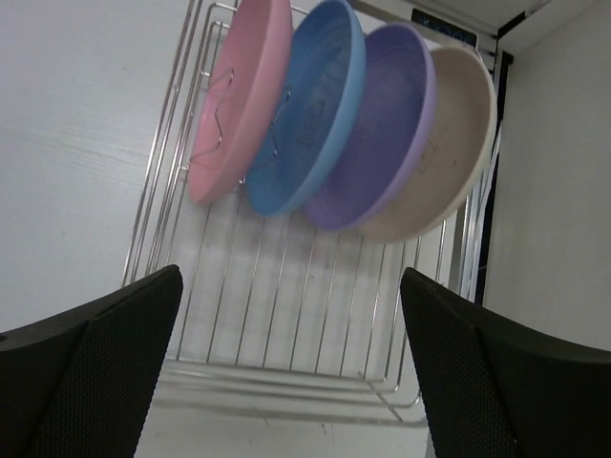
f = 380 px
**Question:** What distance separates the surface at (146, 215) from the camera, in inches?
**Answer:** Somewhere near 15.7 in.

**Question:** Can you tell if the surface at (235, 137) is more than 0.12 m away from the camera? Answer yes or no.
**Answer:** Yes.

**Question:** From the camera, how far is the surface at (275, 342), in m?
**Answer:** 0.429 m from the camera.

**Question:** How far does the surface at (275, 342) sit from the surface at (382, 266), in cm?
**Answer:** Estimated: 16.2 cm.

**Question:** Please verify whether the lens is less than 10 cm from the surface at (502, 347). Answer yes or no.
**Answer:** Yes.

